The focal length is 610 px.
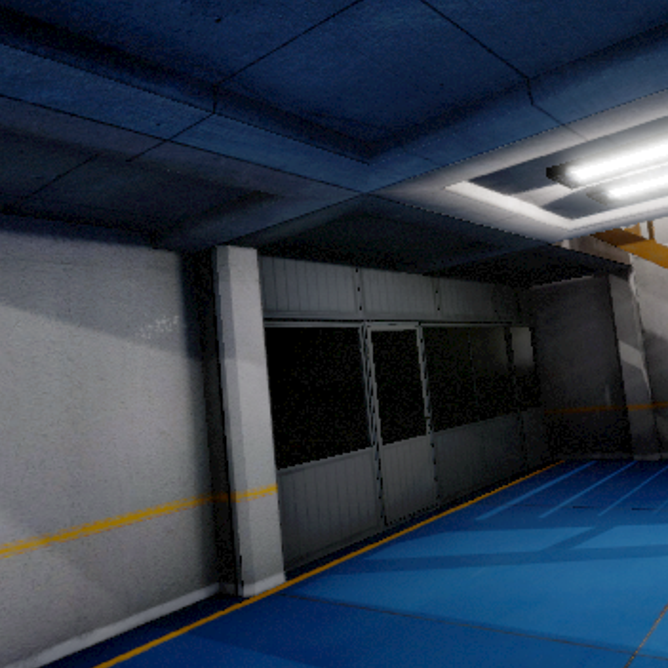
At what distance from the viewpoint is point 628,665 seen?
154 inches

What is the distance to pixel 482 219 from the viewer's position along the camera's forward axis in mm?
6726

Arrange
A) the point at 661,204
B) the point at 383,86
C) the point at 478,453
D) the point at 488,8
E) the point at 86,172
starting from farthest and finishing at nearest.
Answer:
the point at 478,453
the point at 661,204
the point at 86,172
the point at 383,86
the point at 488,8

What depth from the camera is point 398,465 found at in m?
9.04

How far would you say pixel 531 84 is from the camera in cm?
379

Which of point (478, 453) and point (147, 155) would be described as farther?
point (478, 453)

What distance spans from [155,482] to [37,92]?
4.27 meters

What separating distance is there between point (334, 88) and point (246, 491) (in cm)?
452

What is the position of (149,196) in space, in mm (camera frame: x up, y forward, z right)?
(1238, 5802, -1588)

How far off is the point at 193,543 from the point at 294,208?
3.74 metres

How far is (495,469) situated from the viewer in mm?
10988

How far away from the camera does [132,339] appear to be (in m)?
6.73

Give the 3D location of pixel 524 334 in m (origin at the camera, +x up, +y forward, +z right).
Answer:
(0.01, 13.07, 4.30)

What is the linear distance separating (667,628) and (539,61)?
4187mm

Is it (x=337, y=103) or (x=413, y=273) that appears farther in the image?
(x=413, y=273)

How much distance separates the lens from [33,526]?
5.90 metres

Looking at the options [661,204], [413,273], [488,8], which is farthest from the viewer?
[413,273]

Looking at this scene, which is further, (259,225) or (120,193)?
(259,225)

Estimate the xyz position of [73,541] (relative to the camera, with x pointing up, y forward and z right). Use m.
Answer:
(-1.88, 6.10, -2.29)

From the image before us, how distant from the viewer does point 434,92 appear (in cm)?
396

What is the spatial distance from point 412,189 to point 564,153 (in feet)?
4.67

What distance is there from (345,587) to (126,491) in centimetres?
241

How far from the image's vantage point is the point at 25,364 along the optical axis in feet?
19.7
